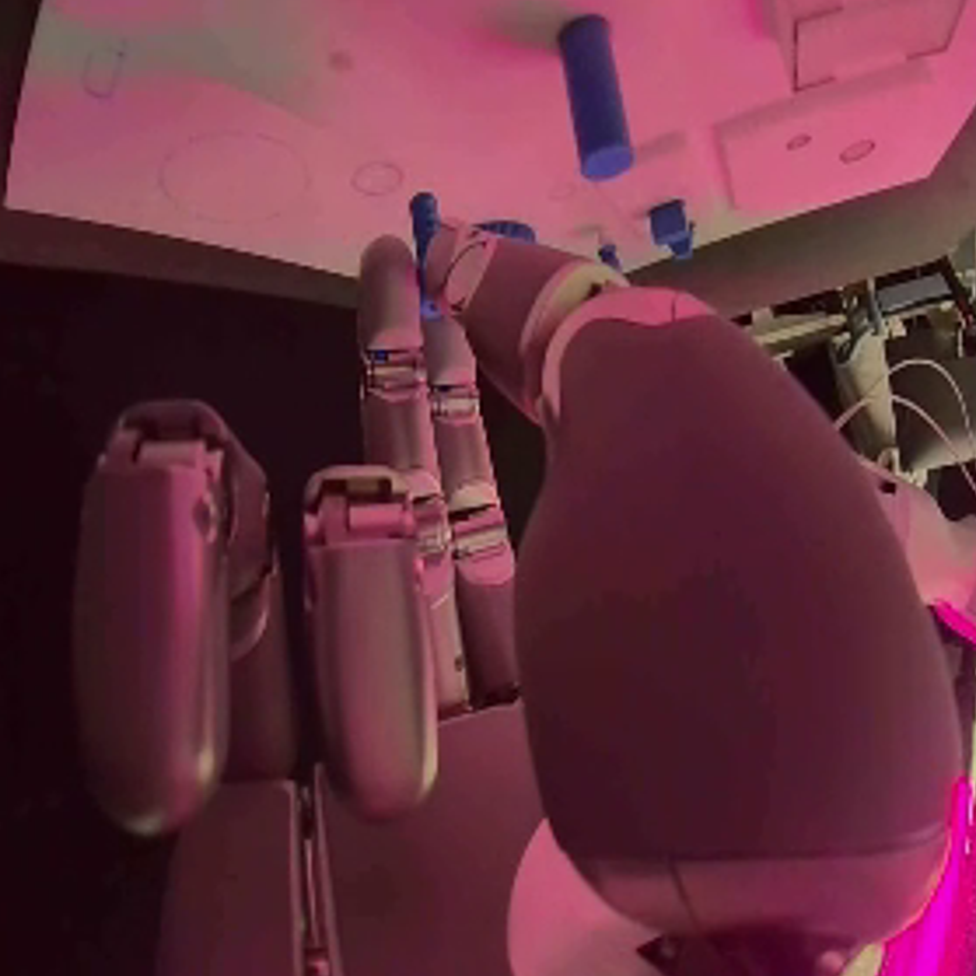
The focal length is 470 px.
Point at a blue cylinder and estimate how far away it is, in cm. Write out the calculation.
Position in the image: (585, 43)
Edges: (581, 20), (609, 175)
Size in the image = √((609 − 581)² + (175 − 20)²) = 158 px
Physical size ≈ 4.3 cm
Distance = focal length × physical size / size in the image = 470 × 4.3 / 158 = 12.8 cm
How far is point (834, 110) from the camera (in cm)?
18.1
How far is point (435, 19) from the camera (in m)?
0.122
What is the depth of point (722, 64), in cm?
16.1
